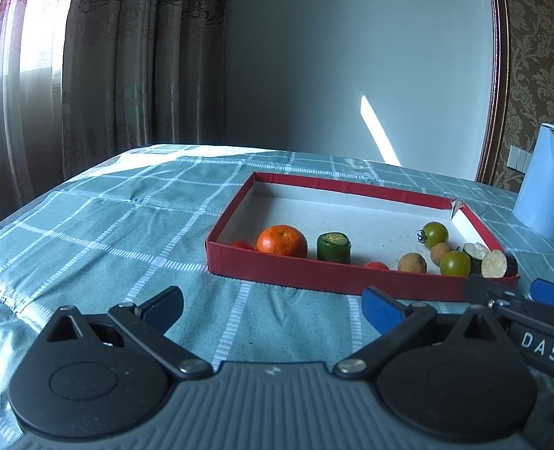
| the spot at (488, 91) depth | 71.6 cm |
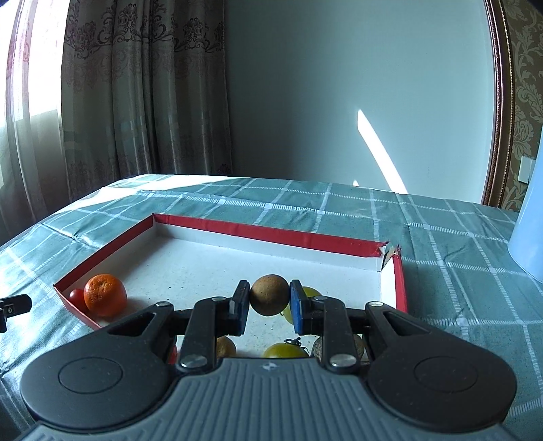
| the spot at (125, 212) depth | 43.6 cm |
